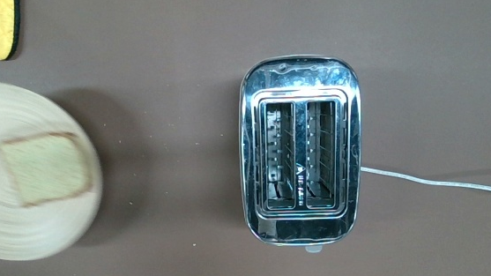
From the image, the width of the toaster located at (300, 160) is estimated at 154mm.
Of the toaster located at (300, 160) and the plate located at (4, 226), the camera is closer to the toaster.
The physical length of the toaster located at (300, 160) comes to roughly 246mm.
